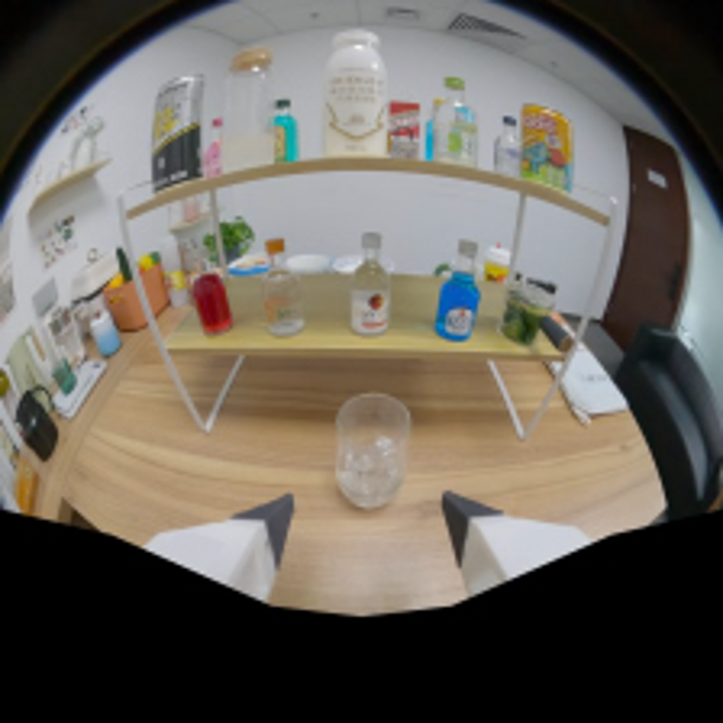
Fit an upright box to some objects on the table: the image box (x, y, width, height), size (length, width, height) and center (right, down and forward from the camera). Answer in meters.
1. clear drinking glass: [336, 394, 74, 116]; [0.069, 0.065, 0.132]; [0.010, 0.105, 0.269] m

